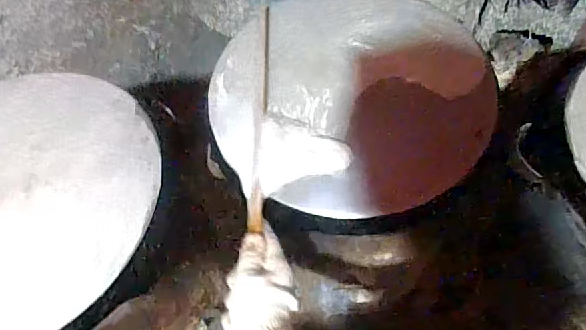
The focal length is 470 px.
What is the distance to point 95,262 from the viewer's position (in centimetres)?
52.6

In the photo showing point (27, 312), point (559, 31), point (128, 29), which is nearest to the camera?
point (27, 312)

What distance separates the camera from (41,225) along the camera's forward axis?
550mm

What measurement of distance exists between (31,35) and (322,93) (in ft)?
2.568

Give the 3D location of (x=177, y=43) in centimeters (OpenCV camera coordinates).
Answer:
(-32.9, -35.0, 134.1)

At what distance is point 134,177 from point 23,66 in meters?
0.686

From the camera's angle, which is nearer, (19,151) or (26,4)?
(19,151)

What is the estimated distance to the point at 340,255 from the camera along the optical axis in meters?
0.672

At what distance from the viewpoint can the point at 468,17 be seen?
37.41 inches

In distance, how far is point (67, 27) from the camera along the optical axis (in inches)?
42.73

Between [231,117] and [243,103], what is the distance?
2.5cm

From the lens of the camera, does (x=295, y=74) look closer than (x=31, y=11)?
Yes

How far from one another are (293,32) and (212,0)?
43.1 cm

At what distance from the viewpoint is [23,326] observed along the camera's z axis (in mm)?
504

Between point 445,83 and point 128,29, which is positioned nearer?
point 445,83

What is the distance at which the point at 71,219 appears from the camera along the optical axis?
21.59 inches

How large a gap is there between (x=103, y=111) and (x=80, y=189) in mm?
114

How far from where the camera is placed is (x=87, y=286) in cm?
51.5

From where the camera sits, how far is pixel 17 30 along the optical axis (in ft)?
3.348

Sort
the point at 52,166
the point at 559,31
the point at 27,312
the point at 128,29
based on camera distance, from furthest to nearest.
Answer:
the point at 128,29 → the point at 559,31 → the point at 52,166 → the point at 27,312

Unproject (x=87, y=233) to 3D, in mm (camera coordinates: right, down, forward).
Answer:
(-232, 77, 540)

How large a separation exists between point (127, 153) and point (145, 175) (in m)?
0.045

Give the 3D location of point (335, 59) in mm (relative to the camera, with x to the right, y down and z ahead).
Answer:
(58, -144, 627)
